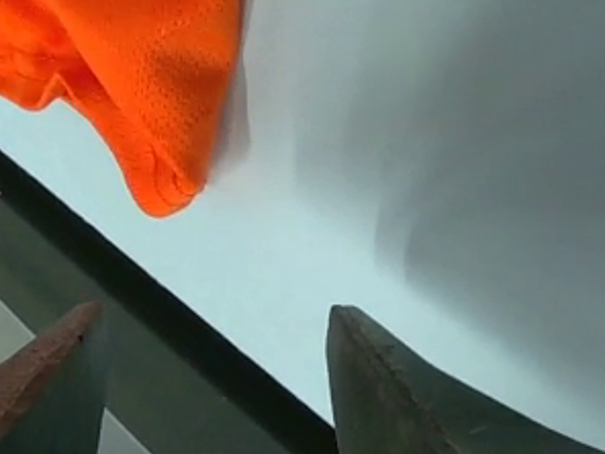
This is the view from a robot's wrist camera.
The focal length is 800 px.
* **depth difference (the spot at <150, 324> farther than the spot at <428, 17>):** 178 mm
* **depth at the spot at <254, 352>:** 253 mm
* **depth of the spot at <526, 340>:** 152 mm
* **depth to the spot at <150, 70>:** 155 mm
